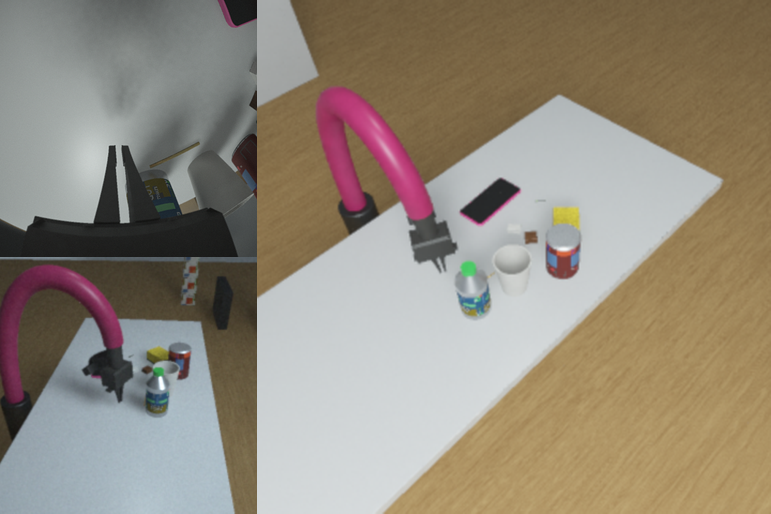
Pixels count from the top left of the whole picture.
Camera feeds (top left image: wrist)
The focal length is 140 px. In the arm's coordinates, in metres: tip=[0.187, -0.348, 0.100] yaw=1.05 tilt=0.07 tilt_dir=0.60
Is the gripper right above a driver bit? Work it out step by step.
Driver bit: at (174, 155)
Going straight down, the gripper lands at: (115, 132)
Gap right in the image ≈ 0.076 m
Gap up in the image ≈ -0.037 m
Image right, in the arm's axes = (cos(yaw), sin(yaw)) = (cos(1.05), sin(1.05)) = (0.498, 0.867)
Image up, in the arm's axes = (-sin(yaw), cos(yaw)) = (-0.867, 0.498)
Move = gap right * image right + gap up * image up = 0.076 * (0.498, 0.867) + (-0.037) * (-0.867, 0.498) = (0.070, 0.047) m
Target = tip + move = (0.187, -0.348) + (0.070, 0.047) = (0.257, -0.301) m
Distance to move = sqrt(0.070^2 + 0.047^2) = 0.084 m
Lined up (within 0.02 m)? 0.084 >= 0.02, so no
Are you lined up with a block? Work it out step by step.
Block: at (254, 75)
Going straight down, the gripper lands at: (115, 132)
Gap right in the image ≈ 0.172 m
Gap up in the image ≈ 0.082 m
Image right, in the arm's axes = (cos(yaw), sin(yaw)) = (cos(1.05), sin(1.05)) = (0.498, 0.867)
Image up, in the arm's axes = (-sin(yaw), cos(yaw)) = (-0.867, 0.498)
Move = gap right * image right + gap up * image up = 0.172 * (0.498, 0.867) + 0.082 * (-0.867, 0.498) = (0.015, 0.190) m
Target = tip + move = (0.187, -0.348) + (0.015, 0.190) = (0.202, -0.158) m
Distance to move = sqrt(0.015^2 + 0.190^2) = 0.191 m
Lined up (within 0.02 m)? 0.191 >= 0.02, so no
